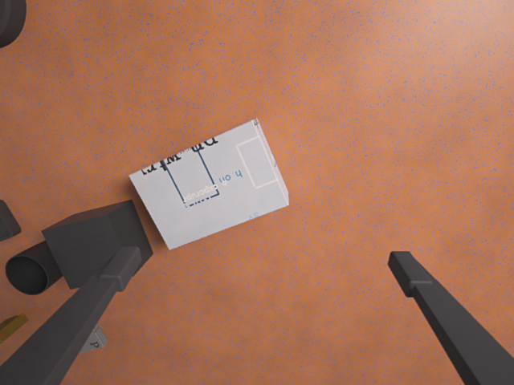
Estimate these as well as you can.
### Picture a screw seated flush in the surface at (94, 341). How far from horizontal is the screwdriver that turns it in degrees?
~89°

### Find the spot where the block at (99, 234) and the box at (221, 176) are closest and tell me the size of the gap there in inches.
~1.5 inches

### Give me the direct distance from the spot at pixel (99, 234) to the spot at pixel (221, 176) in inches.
~5.5 inches

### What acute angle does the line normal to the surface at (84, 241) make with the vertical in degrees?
~0°

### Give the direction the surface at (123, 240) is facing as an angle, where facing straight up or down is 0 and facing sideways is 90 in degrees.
~89°

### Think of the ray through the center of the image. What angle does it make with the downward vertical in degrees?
~17°

